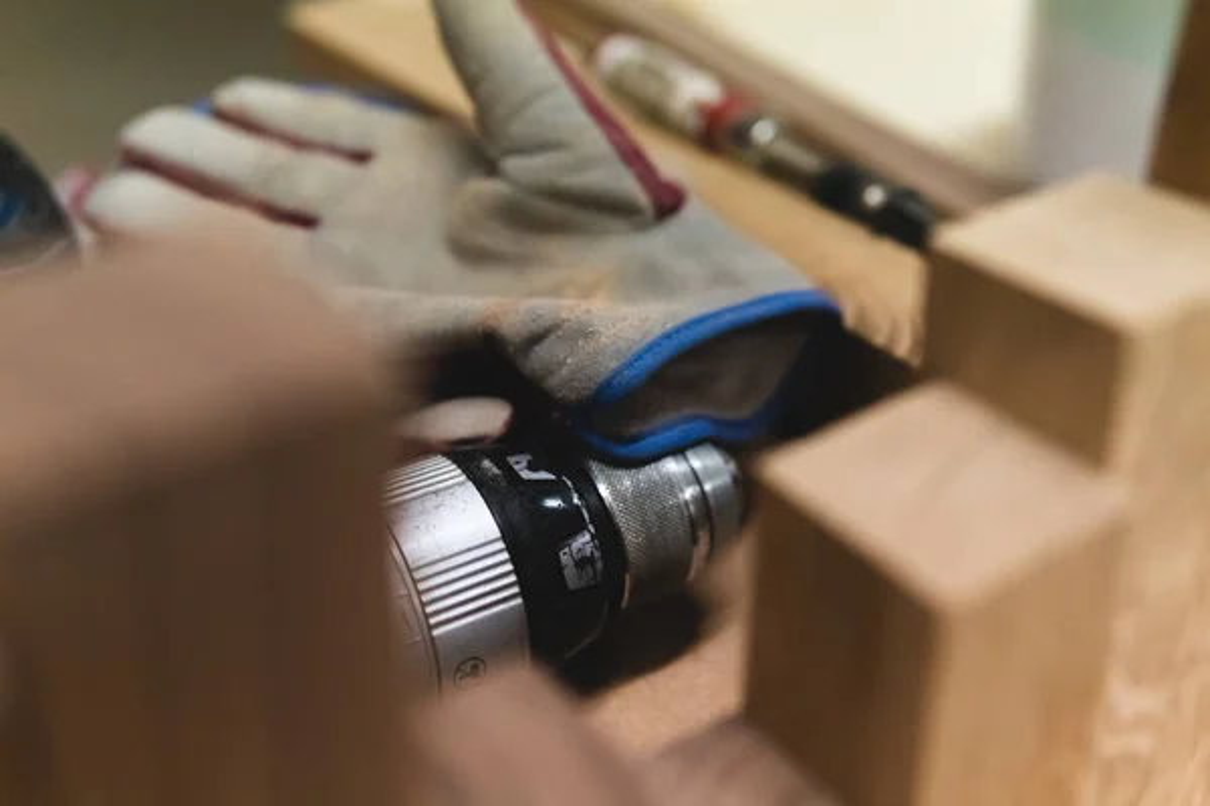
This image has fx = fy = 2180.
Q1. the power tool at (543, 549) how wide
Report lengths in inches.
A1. 2.7 in

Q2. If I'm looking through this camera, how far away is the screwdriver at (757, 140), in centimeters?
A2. 94.8 cm

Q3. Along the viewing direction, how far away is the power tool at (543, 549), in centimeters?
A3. 69.8 cm

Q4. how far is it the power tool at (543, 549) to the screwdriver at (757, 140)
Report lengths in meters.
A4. 0.309 m

